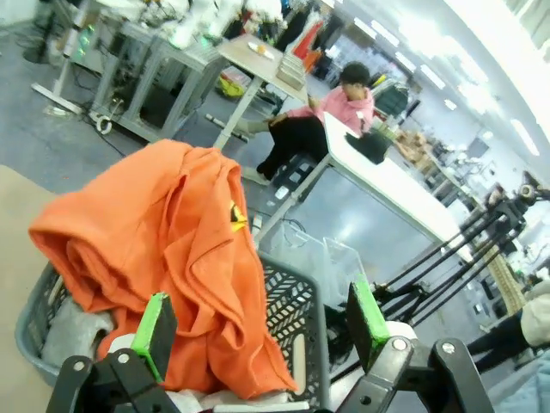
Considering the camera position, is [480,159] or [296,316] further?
[480,159]

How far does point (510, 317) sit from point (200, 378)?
8.502ft

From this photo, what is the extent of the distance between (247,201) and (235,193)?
1.861 m

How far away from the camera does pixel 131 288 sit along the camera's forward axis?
23.7cm

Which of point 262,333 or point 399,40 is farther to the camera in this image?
point 399,40

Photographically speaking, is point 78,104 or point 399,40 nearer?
point 78,104

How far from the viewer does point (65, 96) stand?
5.677 ft

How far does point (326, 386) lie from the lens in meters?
0.301

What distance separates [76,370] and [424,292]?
1123 mm

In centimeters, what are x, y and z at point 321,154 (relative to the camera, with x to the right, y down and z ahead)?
(35.8, -45.7, 230.0)

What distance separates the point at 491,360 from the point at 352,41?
513.1 centimetres

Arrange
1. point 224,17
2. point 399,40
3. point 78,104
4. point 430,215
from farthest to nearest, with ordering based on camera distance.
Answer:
point 399,40, point 224,17, point 78,104, point 430,215

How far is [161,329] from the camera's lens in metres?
0.114

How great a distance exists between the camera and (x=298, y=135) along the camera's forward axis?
2.248 meters

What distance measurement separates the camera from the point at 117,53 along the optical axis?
1523 millimetres

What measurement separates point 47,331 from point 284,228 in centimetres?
190.5

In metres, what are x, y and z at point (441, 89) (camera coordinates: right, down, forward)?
(3.055, -2.307, 4.819)

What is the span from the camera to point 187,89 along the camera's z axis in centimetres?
165.5

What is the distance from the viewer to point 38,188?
385mm

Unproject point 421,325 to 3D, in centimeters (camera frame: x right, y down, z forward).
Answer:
(132.0, 98.6, 246.6)

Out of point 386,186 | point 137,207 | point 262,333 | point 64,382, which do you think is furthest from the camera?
point 386,186

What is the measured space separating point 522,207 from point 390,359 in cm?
98.5

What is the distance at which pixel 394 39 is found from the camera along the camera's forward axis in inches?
178.78
